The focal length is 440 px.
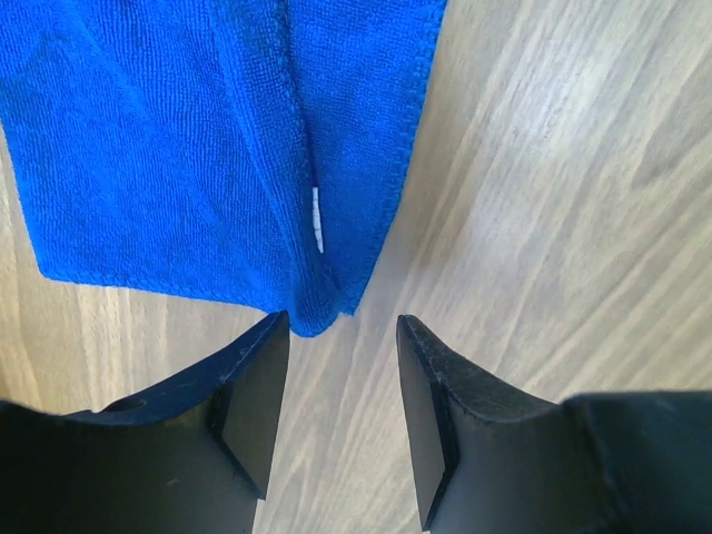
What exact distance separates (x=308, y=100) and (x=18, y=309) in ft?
0.59

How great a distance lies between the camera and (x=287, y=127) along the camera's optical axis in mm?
133

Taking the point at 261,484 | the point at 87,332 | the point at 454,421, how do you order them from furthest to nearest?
the point at 87,332, the point at 261,484, the point at 454,421

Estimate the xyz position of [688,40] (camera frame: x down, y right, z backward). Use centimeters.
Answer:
(-6.0, 8.5, -11.2)

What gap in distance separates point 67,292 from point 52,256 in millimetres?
37

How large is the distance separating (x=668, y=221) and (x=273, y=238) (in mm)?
131

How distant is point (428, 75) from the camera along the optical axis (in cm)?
12.4

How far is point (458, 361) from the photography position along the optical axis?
99 millimetres

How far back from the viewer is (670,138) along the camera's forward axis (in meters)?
0.12

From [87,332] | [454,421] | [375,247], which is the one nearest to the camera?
[454,421]

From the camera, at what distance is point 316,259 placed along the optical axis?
0.15 meters

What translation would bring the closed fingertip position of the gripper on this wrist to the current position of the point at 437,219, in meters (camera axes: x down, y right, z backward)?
(-0.035, 0.033, -0.001)

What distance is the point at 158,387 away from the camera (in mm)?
85

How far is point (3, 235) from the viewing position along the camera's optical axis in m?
0.18

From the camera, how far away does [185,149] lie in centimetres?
14.2

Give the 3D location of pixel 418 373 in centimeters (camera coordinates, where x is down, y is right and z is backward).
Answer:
(2.3, 1.4, -10.1)

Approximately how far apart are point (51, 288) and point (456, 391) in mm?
197

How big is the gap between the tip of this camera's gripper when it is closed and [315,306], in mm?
15

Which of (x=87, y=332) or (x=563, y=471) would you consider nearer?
(x=563, y=471)

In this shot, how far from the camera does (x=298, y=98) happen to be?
133 millimetres

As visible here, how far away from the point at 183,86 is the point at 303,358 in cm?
11.9

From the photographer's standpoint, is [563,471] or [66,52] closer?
[563,471]

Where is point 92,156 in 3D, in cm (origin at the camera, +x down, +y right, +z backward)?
(-4.0, -9.2, -14.9)

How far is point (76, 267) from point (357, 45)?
135 millimetres

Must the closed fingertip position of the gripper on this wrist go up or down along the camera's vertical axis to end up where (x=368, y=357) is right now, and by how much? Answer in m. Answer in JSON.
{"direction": "down", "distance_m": 0.021}

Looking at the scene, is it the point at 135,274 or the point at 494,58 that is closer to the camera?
the point at 494,58

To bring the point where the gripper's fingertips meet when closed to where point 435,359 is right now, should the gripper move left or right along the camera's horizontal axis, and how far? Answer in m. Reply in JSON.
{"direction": "right", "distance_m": 0.023}
